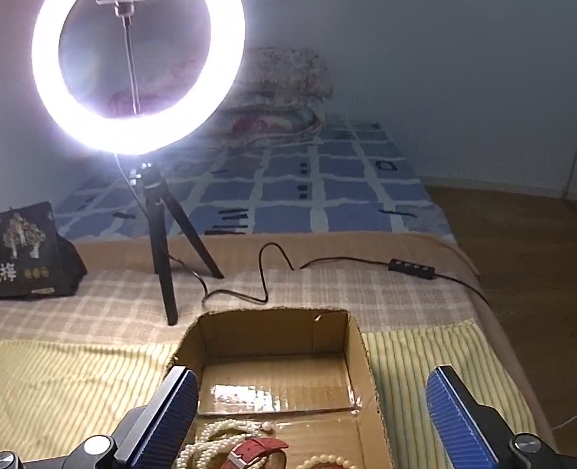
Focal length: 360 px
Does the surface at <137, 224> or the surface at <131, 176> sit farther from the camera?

The surface at <137, 224>.

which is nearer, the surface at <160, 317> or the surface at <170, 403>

The surface at <170, 403>.

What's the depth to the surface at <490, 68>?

1.393 m.

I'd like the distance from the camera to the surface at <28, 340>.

0.406 m.

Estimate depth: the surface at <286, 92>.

1.069 m.

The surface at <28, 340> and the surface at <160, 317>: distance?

0.211 m.

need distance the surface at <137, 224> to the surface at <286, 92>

0.626 m.

